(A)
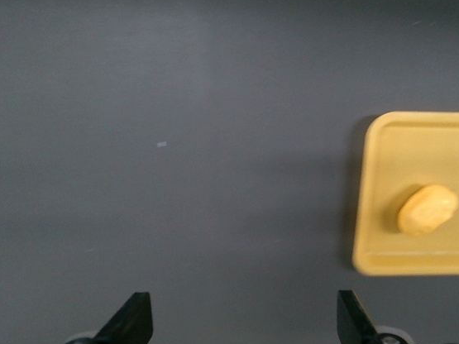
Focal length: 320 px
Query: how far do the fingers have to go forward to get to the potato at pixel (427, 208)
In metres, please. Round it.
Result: 0.31
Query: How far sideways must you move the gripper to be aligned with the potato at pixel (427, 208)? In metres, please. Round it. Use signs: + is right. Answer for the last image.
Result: 0.25
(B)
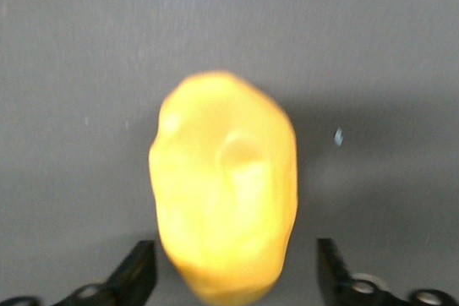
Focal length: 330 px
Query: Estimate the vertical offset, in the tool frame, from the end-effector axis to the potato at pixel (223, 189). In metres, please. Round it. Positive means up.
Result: 0.05
